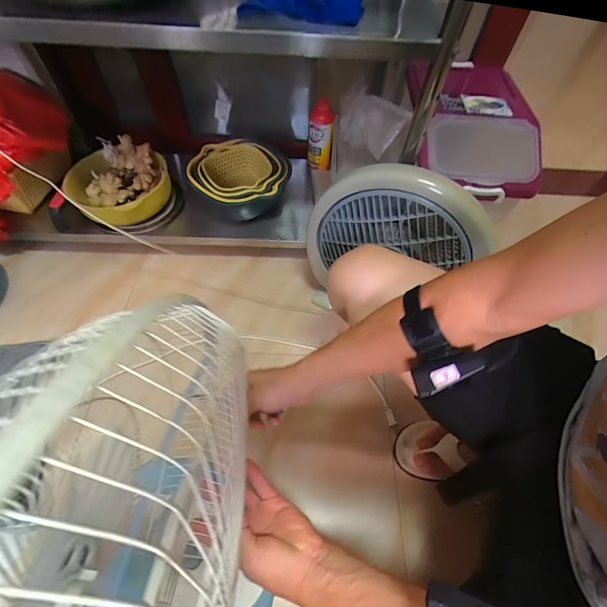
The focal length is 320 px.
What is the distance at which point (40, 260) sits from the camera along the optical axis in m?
0.83

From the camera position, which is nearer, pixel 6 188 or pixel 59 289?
pixel 6 188

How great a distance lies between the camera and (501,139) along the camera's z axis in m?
0.66

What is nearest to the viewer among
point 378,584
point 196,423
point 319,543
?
point 196,423

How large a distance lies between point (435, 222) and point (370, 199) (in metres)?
0.11

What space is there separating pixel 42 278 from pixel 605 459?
1065 millimetres

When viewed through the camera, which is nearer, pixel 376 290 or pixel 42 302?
pixel 376 290

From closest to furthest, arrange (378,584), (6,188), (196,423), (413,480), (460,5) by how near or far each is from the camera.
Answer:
1. (196,423)
2. (378,584)
3. (460,5)
4. (413,480)
5. (6,188)

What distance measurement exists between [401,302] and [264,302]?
470 mm

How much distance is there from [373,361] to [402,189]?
0.30 m

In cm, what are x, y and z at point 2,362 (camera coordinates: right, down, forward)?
(-63.0, 12.3, 67.1)

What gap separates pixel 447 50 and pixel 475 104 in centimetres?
23.8

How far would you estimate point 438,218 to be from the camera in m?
0.51

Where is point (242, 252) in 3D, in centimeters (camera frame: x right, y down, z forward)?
(-15.8, -13.2, 82.7)

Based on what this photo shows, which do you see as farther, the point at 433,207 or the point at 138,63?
the point at 138,63

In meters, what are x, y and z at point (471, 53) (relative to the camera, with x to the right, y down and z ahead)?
(0.402, -0.597, 0.766)

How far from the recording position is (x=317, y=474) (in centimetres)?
61.6

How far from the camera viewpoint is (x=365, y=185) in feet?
1.73

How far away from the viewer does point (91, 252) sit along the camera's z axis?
845mm

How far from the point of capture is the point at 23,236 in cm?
79.5

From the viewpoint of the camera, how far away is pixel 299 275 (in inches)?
33.43

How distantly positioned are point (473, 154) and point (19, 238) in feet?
3.51

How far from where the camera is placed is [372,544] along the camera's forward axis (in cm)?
57.4
